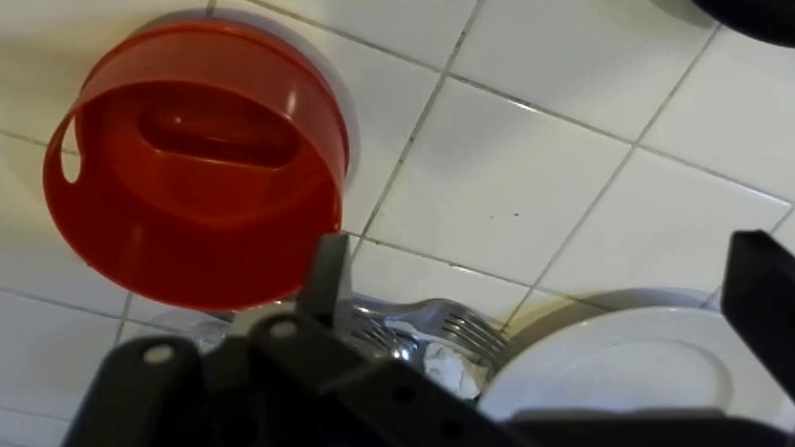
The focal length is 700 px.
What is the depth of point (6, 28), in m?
0.315
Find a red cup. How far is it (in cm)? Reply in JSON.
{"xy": [200, 202], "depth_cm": 35.4}
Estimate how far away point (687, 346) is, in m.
0.446
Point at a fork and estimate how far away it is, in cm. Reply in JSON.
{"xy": [438, 317], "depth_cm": 43.0}
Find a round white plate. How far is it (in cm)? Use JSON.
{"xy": [650, 358], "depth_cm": 45.5}
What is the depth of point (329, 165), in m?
0.281
